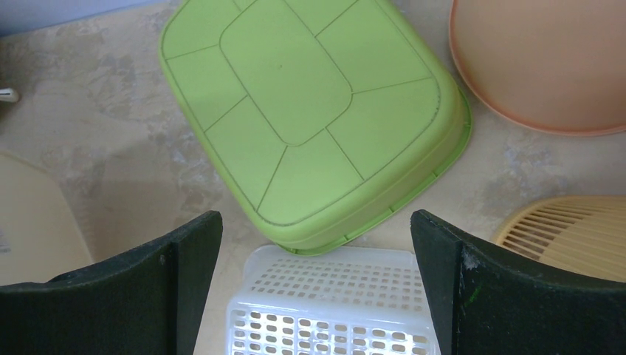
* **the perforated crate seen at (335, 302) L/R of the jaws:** right
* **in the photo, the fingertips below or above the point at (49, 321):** above
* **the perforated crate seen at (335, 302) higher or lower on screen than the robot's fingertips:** lower
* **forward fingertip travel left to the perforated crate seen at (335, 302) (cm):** 1
